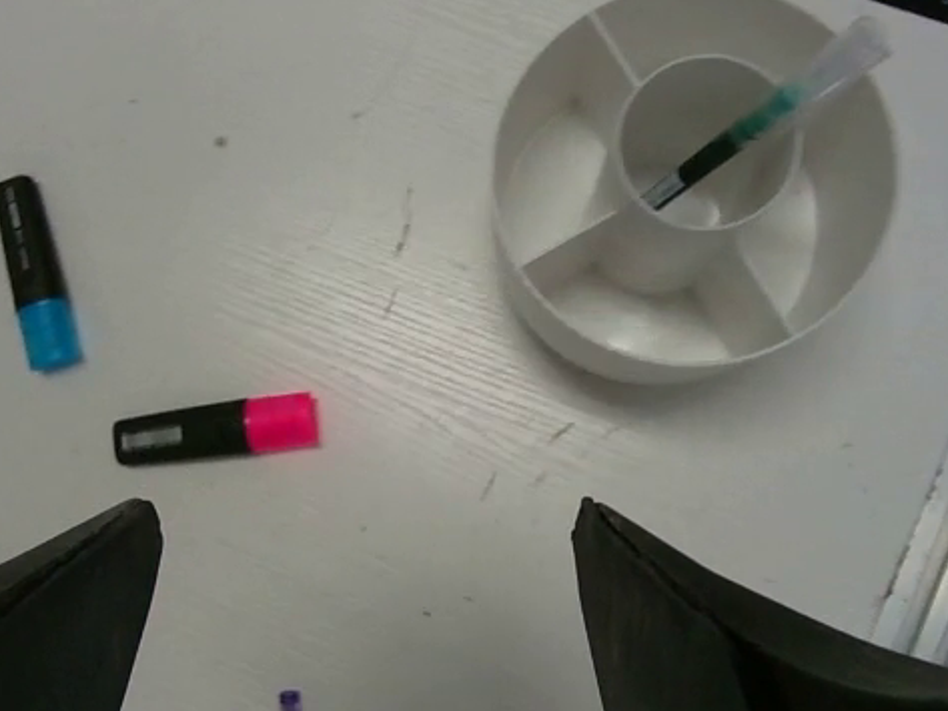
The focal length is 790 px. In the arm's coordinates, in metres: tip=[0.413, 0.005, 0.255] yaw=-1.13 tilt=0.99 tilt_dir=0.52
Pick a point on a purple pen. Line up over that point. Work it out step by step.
Purple pen: at (289, 701)
Going straight down, the gripper lands at: (444, 516)
Offset right in the image ≈ -0.076 m
Offset up in the image ≈ -0.093 m
Image right, in the arm's axes = (cos(yaw), sin(yaw)) = (cos(-1.13), sin(-1.13)) = (0.427, -0.904)
Image up, in the arm's axes = (-sin(yaw), cos(yaw)) = (0.904, 0.427)
Move = offset right * image right + offset up * image up = -0.076 * (0.427, -0.904) + (-0.093) * (0.904, 0.427) = (-0.117, 0.029) m
New position = tip + move = (0.413, 0.005) + (-0.117, 0.029) = (0.296, 0.034) m
Distance to move = sqrt((-0.117)^2 + 0.029^2) = 0.121 m
Already lined up (within 0.02 m)? 0.121 >= 0.02, so no
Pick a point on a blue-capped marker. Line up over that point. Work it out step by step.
Blue-capped marker: at (45, 313)
Going straight down, the gripper lands at: (444, 516)
Offset right in the image ≈ -0.206 m
Offset up in the image ≈ 0.103 m
Image right, in the arm's axes = (cos(yaw), sin(yaw)) = (cos(-1.13), sin(-1.13)) = (0.427, -0.904)
Image up, in the arm's axes = (-sin(yaw), cos(yaw)) = (0.904, 0.427)
Move = offset right * image right + offset up * image up = -0.206 * (0.427, -0.904) + 0.103 * (0.904, 0.427) = (0.005, 0.230) m
New position = tip + move = (0.413, 0.005) + (0.005, 0.230) = (0.418, 0.235) m
Distance to move = sqrt(0.005^2 + 0.230^2) = 0.230 m
Already lined up (within 0.02 m)? 0.230 >= 0.02, so no
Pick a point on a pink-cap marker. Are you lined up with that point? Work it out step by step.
Pink-cap marker: at (263, 423)
Going straight down, the gripper lands at: (444, 516)
Offset right in the image ≈ -0.087 m
Offset up in the image ≈ 0.045 m
Image right, in the arm's axes = (cos(yaw), sin(yaw)) = (cos(-1.13), sin(-1.13)) = (0.427, -0.904)
Image up, in the arm's axes = (-sin(yaw), cos(yaw)) = (0.904, 0.427)
Move = offset right * image right + offset up * image up = -0.087 * (0.427, -0.904) + 0.045 * (0.904, 0.427) = (0.004, 0.098) m
New position = tip + move = (0.413, 0.005) + (0.004, 0.098) = (0.417, 0.103) m
Distance to move = sqrt(0.004^2 + 0.098^2) = 0.098 m
Lined up (within 0.02 m)? 0.098 >= 0.02, so no
